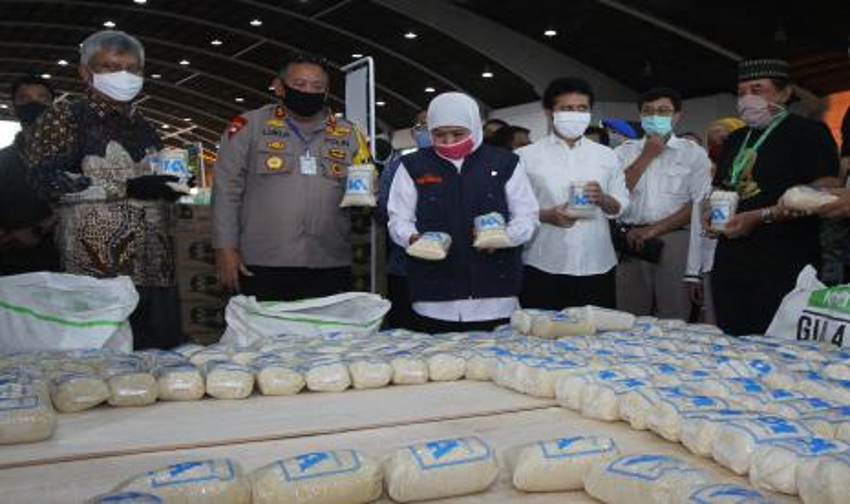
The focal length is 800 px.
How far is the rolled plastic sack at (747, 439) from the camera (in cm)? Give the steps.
Edge pixels: (717, 462), (790, 420)
Actual size: about 12.1 cm
Size in the image = sqrt((790 - 717)^2 + (462 - 420)^2) = 84 px
Depth = focal length * actual size / size in the image = 800 * 12.1 / 84 = 115.2 cm
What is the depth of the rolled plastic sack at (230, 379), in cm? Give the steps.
Edge pixels: (205, 381), (255, 381)
Actual size: about 9.8 cm
Size in the image = 255 - 205 = 50 px
Depth = focal length * actual size / size in the image = 800 * 9.8 / 50 = 156.8 cm
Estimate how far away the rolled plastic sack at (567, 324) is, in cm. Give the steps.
Edge pixels: (529, 329), (595, 327)
Actual size: about 18.0 cm
Size in the image = sqrt((595 - 529)^2 + (329 - 327)^2) = 66 px
Depth = focal length * actual size / size in the image = 800 * 18.0 / 66 = 218.2 cm
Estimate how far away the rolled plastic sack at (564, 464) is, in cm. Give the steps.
Edge pixels: (513, 463), (616, 453)
Actual size: about 14.0 cm
Size in the image = sqrt((616 - 513)^2 + (463 - 453)^2) = 103 px
Depth = focal length * actual size / size in the image = 800 * 14.0 / 103 = 108.7 cm
